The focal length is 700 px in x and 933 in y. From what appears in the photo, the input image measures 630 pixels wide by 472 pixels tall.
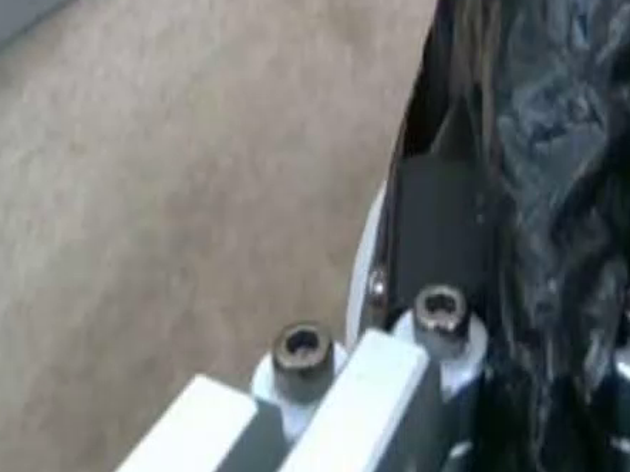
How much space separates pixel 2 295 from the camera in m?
0.498

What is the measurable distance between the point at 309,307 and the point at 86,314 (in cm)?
14.5

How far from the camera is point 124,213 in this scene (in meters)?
0.522

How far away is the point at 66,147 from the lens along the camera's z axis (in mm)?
542

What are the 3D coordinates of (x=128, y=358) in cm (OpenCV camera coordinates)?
(-11.6, 5.8, 48.1)

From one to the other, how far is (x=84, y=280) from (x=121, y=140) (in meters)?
0.088

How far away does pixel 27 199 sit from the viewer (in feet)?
1.724

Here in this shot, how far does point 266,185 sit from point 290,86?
2.92 inches

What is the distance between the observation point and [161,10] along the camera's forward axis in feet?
1.954

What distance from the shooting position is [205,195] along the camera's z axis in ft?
1.730

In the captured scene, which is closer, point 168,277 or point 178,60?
point 168,277

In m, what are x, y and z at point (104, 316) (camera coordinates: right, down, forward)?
(-0.135, 0.038, 0.492)

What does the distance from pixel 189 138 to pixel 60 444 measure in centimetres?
18.2

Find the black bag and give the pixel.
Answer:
(563,60)

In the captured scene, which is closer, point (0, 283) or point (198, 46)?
point (0, 283)

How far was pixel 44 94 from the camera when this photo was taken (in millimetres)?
560

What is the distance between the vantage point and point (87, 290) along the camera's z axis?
499mm
